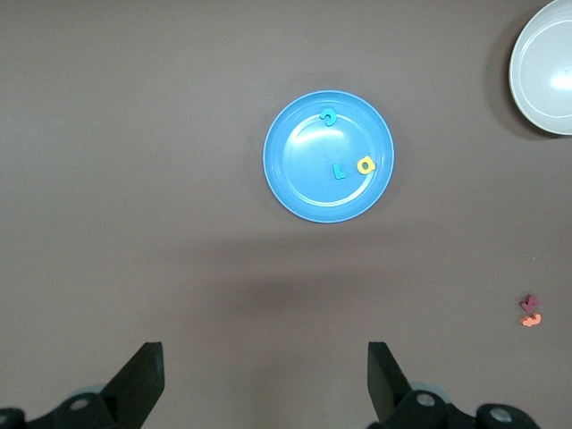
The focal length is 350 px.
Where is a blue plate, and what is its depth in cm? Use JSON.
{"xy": [328, 147], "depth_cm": 53.8}
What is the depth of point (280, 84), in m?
0.528
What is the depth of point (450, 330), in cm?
59.3
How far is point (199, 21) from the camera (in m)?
0.514
